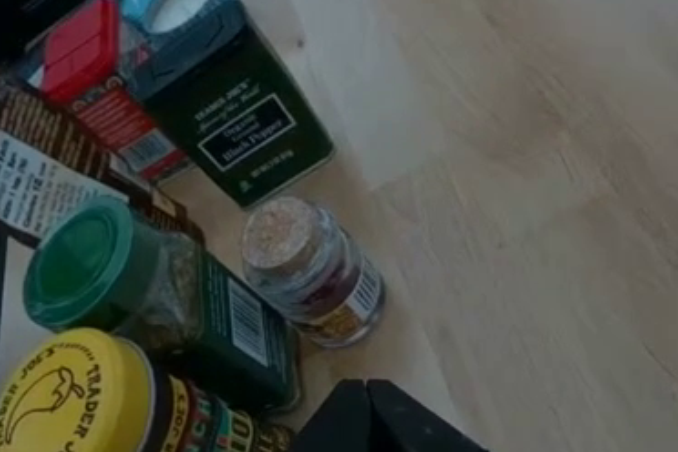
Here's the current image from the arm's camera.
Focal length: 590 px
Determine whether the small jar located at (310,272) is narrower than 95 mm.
Yes
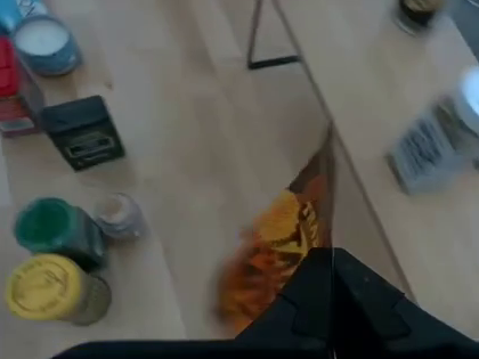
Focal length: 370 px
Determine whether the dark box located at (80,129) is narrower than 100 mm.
Yes
